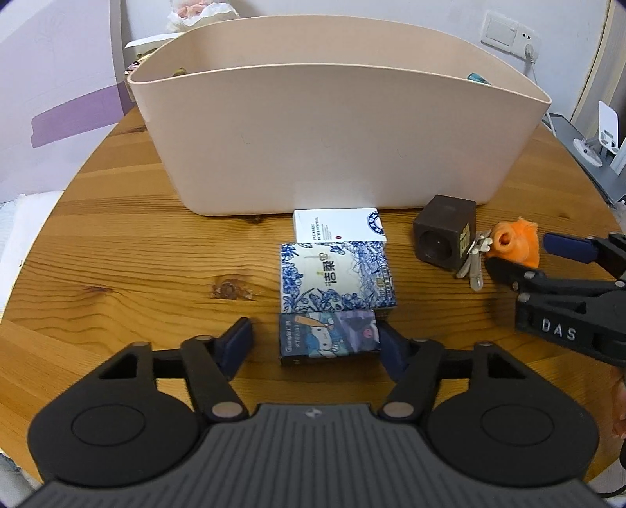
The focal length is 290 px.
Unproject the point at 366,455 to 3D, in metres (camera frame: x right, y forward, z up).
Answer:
(0.010, 0.046, -0.039)

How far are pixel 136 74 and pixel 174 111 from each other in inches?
2.12

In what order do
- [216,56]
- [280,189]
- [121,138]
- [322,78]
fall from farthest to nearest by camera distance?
[121,138], [216,56], [280,189], [322,78]

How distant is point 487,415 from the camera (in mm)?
51

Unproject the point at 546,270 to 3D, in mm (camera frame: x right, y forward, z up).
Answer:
(202, 193, -14)

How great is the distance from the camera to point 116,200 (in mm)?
231

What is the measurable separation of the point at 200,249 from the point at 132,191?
0.377ft

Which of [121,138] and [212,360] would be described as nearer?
[212,360]

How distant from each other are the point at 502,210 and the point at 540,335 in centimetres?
15.6

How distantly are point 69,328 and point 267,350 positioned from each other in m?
0.154

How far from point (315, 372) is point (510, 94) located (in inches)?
7.78

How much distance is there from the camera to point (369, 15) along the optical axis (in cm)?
43.6

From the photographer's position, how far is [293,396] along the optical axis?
143mm

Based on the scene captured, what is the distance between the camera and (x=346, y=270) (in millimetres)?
164

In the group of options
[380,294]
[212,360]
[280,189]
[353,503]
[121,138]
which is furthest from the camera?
[121,138]

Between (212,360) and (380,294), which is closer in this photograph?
(212,360)

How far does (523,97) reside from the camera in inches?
4.86

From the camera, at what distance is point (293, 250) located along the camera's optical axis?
0.566ft

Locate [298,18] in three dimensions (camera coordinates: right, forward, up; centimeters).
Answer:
(-1.5, 23.3, 24.8)

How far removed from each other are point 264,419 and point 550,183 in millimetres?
396

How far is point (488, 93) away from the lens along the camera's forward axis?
0.123 meters

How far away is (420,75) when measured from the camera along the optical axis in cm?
11.7
